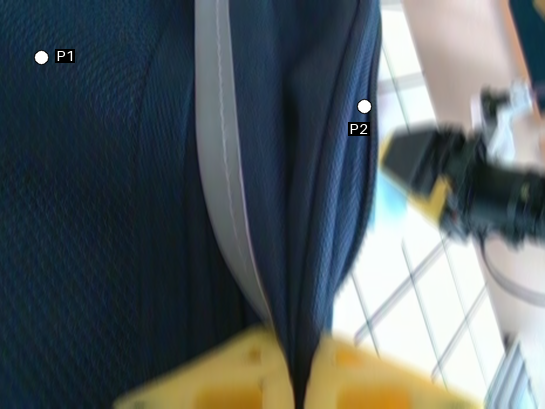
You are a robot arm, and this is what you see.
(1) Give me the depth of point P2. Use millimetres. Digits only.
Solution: 102
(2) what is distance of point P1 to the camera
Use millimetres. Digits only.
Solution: 125
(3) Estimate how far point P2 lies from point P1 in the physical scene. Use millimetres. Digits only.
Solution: 88
